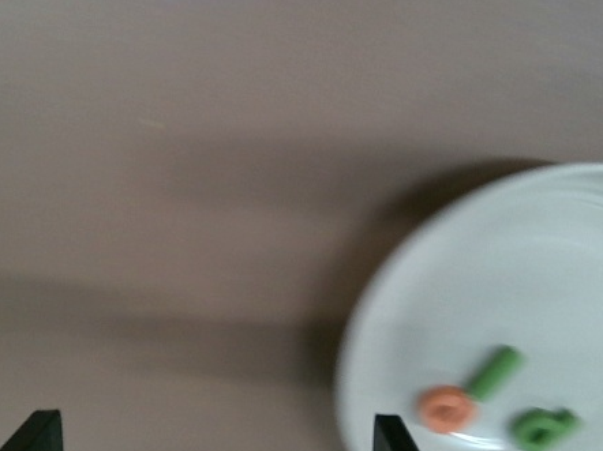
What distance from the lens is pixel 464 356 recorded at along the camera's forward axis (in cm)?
26.9

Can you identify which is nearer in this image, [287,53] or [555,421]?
[287,53]

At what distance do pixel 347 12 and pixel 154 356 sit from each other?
0.581ft

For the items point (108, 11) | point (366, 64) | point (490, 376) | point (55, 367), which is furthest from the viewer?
point (490, 376)

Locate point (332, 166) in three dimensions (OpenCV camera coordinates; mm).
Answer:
(13, -26, 234)

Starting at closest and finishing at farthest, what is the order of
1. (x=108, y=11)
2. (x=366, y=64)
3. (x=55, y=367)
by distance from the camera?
1. (x=108, y=11)
2. (x=366, y=64)
3. (x=55, y=367)

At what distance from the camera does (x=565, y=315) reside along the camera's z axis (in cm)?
27.1

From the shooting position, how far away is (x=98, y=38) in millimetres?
204

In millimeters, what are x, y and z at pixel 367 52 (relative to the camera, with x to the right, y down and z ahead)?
(27, -72, 222)

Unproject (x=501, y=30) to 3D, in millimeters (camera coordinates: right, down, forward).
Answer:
(83, -81, 227)

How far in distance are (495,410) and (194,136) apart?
20.8 cm

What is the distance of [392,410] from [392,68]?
0.164 metres

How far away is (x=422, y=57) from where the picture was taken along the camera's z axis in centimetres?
22.6

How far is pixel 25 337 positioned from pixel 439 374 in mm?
203

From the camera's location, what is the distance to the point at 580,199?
246mm

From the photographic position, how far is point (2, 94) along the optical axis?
0.671 ft

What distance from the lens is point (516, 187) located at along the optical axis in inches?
8.95

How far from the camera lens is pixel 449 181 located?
0.244 m

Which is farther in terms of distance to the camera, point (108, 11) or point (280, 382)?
point (280, 382)

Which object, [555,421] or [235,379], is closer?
[235,379]

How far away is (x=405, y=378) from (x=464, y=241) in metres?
0.074

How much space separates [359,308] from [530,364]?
9.6cm

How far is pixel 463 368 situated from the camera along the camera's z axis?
271mm
